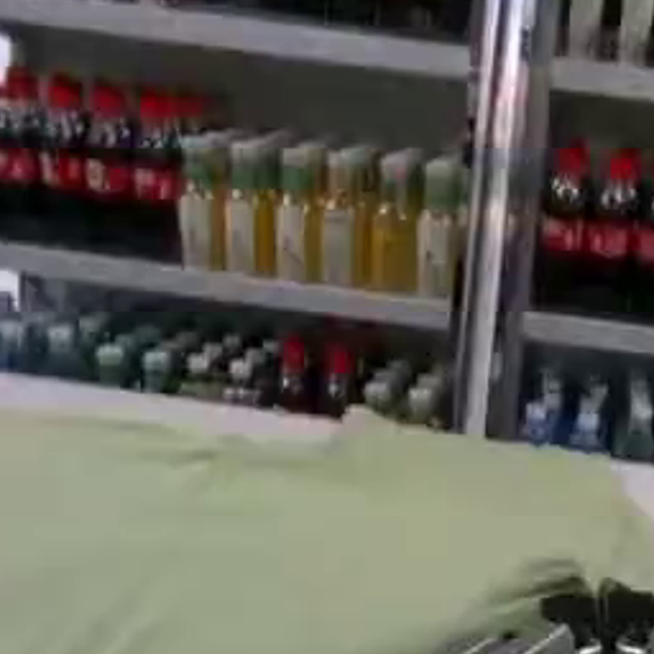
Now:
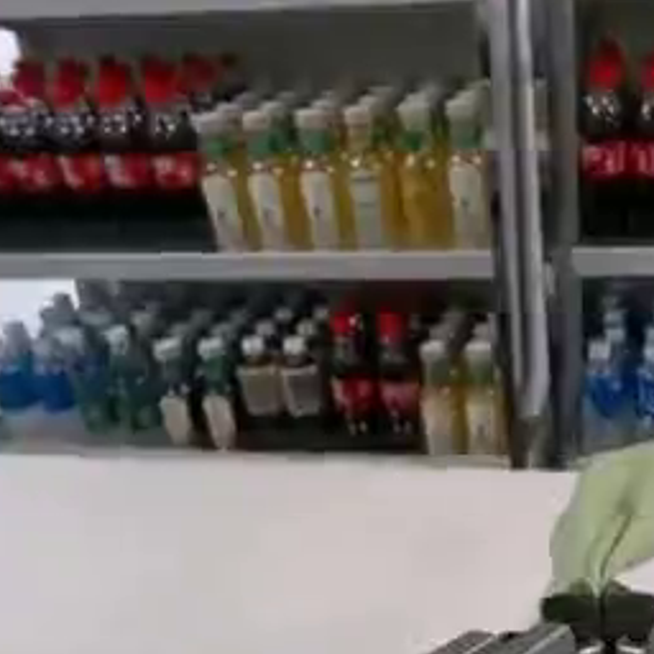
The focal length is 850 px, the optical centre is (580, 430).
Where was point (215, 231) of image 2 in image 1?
[182, 247]
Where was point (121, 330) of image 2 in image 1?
[65, 331]
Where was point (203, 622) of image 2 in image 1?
[180, 507]
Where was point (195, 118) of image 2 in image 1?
[183, 140]
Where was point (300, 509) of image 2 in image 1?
[272, 443]
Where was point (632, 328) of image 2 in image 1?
[568, 396]
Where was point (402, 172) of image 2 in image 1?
[374, 219]
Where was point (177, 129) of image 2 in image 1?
[164, 147]
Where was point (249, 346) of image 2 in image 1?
[194, 363]
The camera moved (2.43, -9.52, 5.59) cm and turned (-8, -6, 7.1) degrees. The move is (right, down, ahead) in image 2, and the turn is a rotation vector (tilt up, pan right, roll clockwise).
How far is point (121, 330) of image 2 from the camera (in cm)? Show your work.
Same point in image 1: (65, 331)
Lens distortion: small
Without the rotation = (65, 331) rotated by (8, 6, -7.1) degrees = (156, 275)
Shift in y = 275 - 330 = -55 px
Pixels from centre = 275 - 430 = -155 px
Depth = (focal length × move down - pixels from centre × move ahead) / shift = (850 × (-9.52) - (-155) × 5.59) / (-55) = (-8092 - (-866.45)) / (-55) = -7225.55 / (-55) = 131.4 cm
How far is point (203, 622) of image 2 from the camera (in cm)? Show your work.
Same point in image 1: (180, 507)
Lens distortion: small
Without the rotation = (180, 507) rotated by (8, 6, -7.1) degrees = (291, 429)
Shift in y = 429 - 622 = -193 px
Pixels from centre = 429 - 430 = -1 px
Depth = (focal length × move down - pixels from centre × move ahead) / shift = (850 × (-9.52) - (-1) × 5.59) / (-193) = (-8092 - (-5.59)) / (-193) = -8086.41 / (-193) = 41.9 cm
